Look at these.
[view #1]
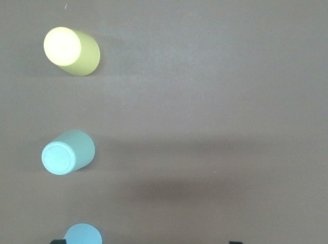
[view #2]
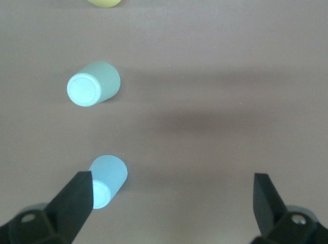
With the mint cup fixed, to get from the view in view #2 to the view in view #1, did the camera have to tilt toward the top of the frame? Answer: Yes
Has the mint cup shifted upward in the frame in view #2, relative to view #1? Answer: Yes
